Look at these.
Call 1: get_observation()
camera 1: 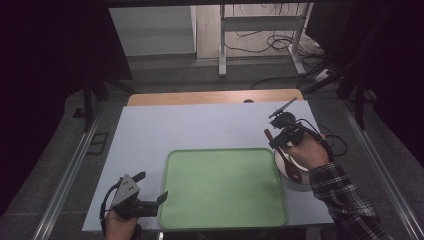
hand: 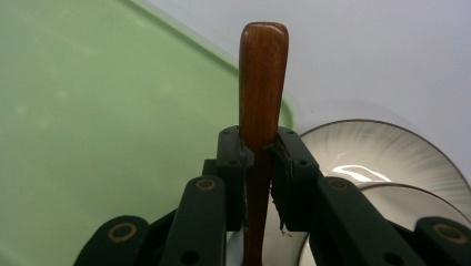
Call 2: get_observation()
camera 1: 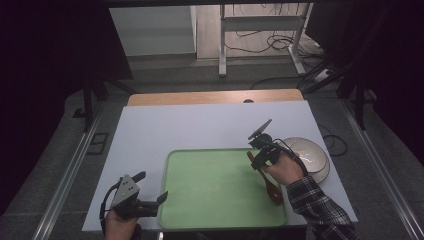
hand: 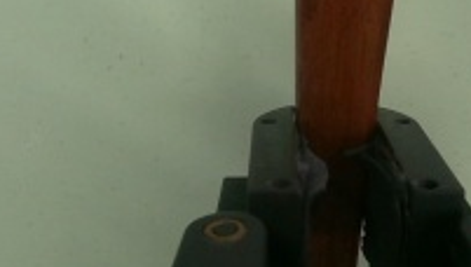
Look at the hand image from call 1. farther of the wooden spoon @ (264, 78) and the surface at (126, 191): the surface at (126, 191)
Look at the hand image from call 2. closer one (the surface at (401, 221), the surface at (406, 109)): the surface at (401, 221)
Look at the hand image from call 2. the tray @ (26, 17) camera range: 16.0cm
